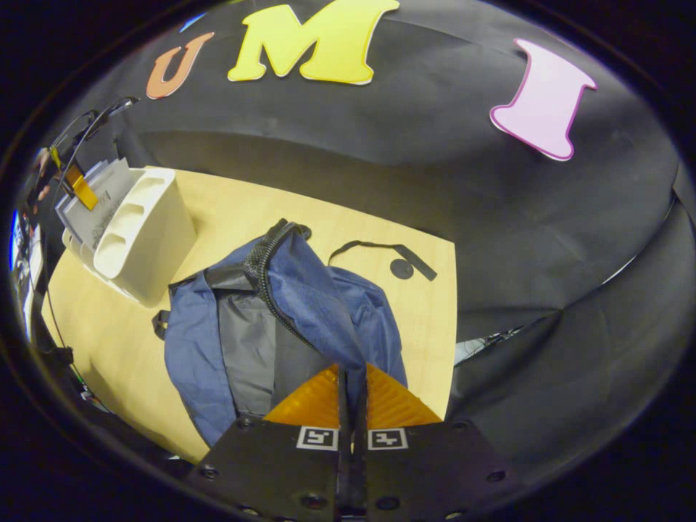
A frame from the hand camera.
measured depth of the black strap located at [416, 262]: 21.1 inches
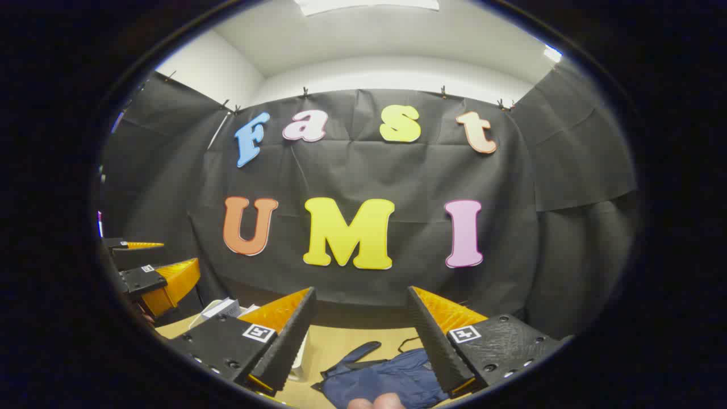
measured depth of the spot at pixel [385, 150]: 27.4 inches
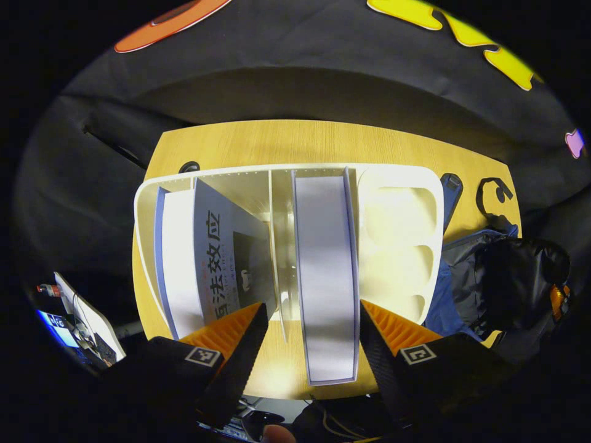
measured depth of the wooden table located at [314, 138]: 15.2 inches
